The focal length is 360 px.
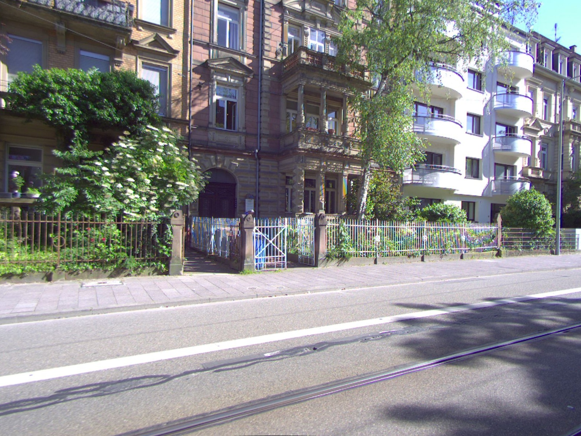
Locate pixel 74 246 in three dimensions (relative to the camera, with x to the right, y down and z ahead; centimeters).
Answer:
(-517, 66, 837)

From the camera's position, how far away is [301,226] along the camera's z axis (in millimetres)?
11686

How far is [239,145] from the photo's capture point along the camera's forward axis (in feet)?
53.1

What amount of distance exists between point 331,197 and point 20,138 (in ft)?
45.0

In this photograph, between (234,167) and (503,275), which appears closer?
(503,275)

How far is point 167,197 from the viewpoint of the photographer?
35.2ft

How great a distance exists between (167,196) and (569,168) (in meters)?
34.6

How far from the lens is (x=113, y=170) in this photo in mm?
9980

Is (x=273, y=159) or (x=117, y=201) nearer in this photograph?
(x=117, y=201)

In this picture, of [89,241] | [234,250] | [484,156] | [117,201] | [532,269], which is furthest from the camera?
[484,156]

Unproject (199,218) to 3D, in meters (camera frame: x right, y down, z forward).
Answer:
(-3.48, 0.03, 13.56)

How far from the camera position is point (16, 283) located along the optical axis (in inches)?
268

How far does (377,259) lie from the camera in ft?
41.4

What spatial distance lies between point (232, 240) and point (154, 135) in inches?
151

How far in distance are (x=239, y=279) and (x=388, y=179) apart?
12.0 meters

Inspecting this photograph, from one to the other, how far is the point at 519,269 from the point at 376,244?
15.4 ft

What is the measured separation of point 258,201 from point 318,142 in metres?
3.76

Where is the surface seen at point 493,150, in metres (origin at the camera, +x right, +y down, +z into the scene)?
(14.75, -4.72, 26.64)

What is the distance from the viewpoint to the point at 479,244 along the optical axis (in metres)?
16.2

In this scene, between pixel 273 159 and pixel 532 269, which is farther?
pixel 273 159

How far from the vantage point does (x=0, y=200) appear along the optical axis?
10.7 meters

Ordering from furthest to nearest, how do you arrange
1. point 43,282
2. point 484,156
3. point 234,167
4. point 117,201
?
point 484,156
point 234,167
point 117,201
point 43,282

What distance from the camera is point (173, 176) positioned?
10789 millimetres
